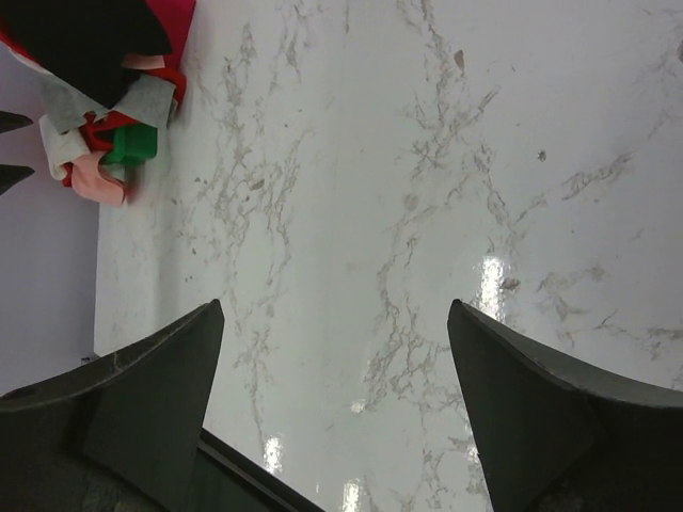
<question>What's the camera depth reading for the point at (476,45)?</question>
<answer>28.7 cm</answer>
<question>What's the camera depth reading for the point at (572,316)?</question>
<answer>24.5 cm</answer>
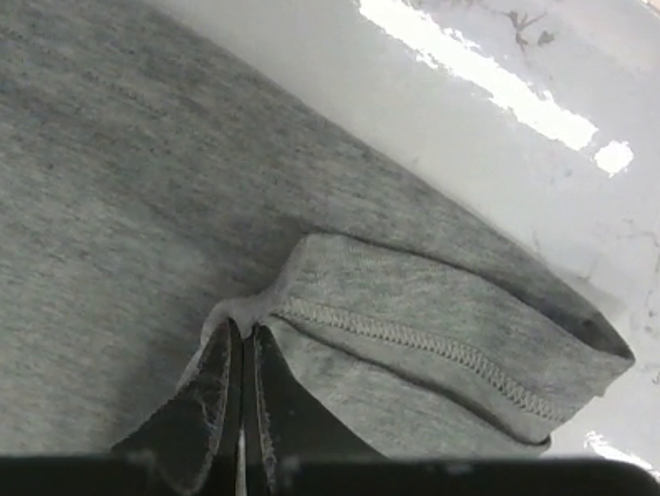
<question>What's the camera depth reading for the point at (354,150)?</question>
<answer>15.3 cm</answer>
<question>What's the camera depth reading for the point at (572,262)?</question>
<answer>17.4 cm</answer>
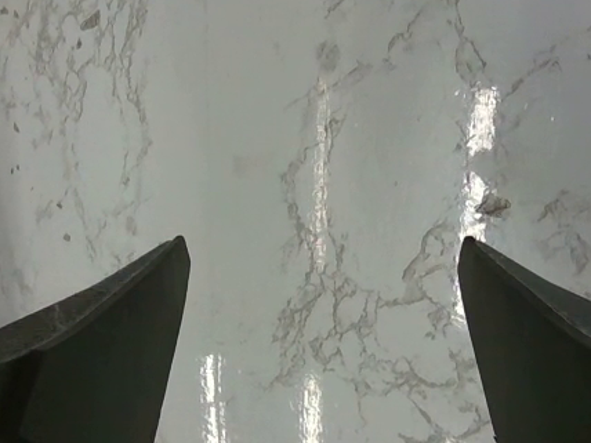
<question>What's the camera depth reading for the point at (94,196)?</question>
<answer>38.7 cm</answer>
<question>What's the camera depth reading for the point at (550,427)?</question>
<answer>9.0 cm</answer>
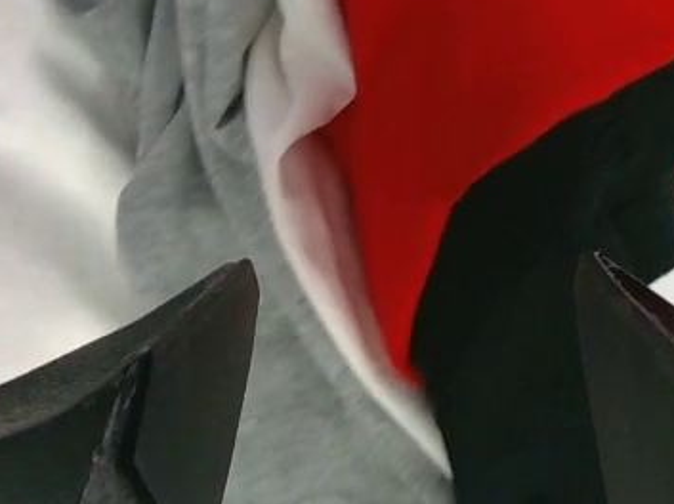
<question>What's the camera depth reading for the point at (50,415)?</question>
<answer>7.9 cm</answer>
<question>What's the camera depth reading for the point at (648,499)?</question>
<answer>10.1 cm</answer>
